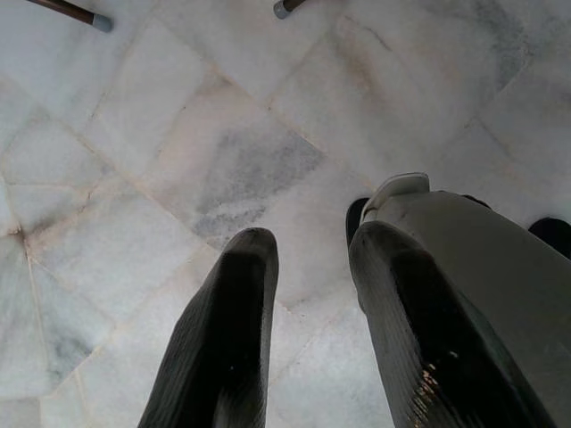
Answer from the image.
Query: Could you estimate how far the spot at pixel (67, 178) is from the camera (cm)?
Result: Close to 70.2 cm.
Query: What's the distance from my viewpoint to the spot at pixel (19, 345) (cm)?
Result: That's 72.8 cm.
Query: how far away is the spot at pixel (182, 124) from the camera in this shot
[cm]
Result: Looks like 66.1 cm.
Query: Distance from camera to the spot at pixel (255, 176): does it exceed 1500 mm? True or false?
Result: false
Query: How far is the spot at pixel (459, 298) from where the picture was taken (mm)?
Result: 66 mm.
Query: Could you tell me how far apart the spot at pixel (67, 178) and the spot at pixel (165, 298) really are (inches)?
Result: Roughly 11.9 in.
